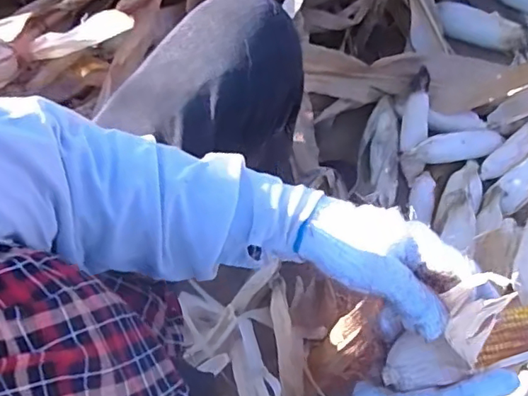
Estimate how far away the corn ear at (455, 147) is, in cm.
97.3
